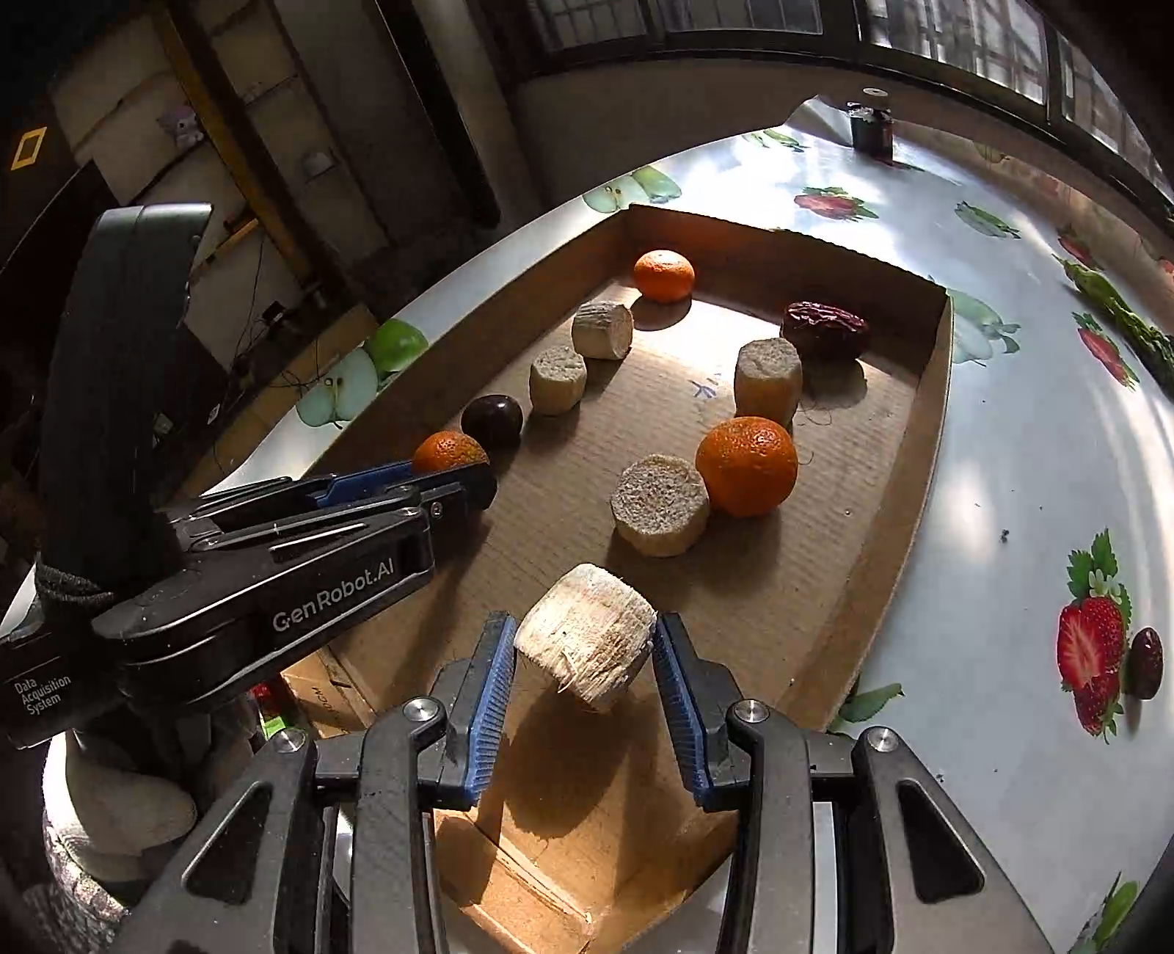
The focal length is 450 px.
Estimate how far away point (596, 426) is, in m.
0.19
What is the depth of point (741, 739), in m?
0.07
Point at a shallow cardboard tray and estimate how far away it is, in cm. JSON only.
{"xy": [585, 842], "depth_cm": 11.0}
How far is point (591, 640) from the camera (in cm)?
10.1
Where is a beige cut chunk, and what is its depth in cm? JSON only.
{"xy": [588, 634], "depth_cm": 10.1}
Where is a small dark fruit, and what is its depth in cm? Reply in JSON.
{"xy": [491, 419], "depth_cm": 18.6}
